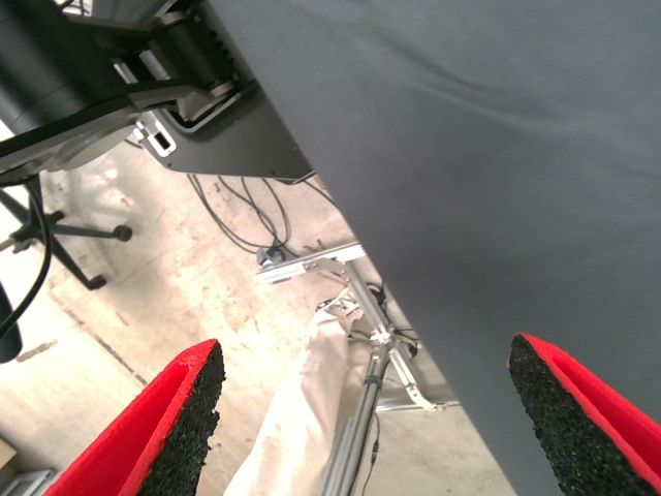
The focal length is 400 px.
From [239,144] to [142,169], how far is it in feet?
2.50

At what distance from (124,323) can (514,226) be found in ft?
7.07

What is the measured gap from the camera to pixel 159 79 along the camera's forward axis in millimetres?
709

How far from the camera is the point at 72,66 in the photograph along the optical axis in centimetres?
39.8

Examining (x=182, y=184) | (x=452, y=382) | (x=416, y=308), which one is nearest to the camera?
(x=416, y=308)

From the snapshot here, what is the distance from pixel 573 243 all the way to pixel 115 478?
201 millimetres

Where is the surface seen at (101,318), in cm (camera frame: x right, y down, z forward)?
(-118.4, 32.8, 202.2)

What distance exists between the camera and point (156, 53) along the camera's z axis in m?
0.68

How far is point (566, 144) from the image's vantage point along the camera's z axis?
167mm

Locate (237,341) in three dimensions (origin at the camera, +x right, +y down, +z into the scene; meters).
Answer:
(-0.432, 0.391, 1.797)

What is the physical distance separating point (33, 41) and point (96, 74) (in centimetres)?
5.5

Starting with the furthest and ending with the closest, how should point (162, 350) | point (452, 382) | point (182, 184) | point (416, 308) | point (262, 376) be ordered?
point (162, 350) > point (262, 376) > point (182, 184) > point (452, 382) > point (416, 308)

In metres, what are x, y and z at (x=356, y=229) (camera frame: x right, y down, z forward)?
(0.013, -0.014, 0.219)

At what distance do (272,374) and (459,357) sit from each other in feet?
5.62

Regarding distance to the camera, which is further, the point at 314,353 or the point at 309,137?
the point at 314,353

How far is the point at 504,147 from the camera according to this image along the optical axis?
17.5 cm

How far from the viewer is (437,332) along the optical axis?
0.785ft

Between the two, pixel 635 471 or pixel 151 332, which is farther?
pixel 151 332

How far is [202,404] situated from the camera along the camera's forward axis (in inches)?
3.21

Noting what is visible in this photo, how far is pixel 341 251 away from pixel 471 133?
101.1 cm

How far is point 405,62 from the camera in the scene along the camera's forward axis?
6.62 inches

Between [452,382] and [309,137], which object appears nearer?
[309,137]

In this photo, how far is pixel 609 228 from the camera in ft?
0.59
